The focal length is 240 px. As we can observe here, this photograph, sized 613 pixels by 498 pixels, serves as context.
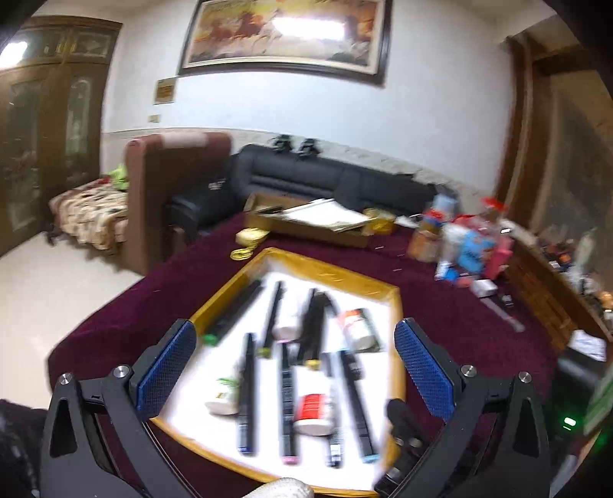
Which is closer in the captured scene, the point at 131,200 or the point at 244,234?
the point at 244,234

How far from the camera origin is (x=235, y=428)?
16.5 centimetres

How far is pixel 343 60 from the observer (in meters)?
1.36

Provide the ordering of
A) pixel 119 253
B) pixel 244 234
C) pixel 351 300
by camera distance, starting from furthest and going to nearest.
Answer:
pixel 119 253 → pixel 244 234 → pixel 351 300

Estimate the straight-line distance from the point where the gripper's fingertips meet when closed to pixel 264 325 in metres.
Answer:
0.18

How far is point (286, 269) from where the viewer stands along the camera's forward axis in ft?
1.30

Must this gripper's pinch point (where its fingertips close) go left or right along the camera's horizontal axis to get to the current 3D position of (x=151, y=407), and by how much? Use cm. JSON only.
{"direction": "left", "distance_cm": 5.1}

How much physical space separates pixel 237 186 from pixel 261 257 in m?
1.39

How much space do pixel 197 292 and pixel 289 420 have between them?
0.22 meters

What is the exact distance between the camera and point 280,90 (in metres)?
1.57

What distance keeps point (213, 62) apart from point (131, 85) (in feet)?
3.93

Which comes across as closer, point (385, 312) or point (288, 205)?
point (385, 312)

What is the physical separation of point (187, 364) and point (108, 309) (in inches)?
5.62

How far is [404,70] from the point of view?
128.0 centimetres

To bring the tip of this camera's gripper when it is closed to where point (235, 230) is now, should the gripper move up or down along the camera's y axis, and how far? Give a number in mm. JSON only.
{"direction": "up", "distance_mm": 83}

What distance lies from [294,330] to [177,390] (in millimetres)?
150

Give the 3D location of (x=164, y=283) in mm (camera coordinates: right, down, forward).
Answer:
(-196, 48, 314)

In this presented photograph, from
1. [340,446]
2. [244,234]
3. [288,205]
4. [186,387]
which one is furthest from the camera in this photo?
[288,205]

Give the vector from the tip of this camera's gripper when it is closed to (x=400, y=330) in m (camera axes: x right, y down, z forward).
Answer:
(0.051, 0.003, -0.029)

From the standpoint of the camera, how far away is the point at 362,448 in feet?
0.51

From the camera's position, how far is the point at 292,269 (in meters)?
0.39

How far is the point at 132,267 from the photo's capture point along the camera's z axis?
1.33 m

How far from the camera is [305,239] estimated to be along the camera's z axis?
54.5 centimetres

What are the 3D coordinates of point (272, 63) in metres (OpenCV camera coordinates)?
(-0.186, -1.539, 1.477)

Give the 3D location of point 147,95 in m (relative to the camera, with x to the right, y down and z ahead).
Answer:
(-1.591, -1.680, 1.756)

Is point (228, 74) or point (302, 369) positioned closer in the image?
point (302, 369)

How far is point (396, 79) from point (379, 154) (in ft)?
2.17
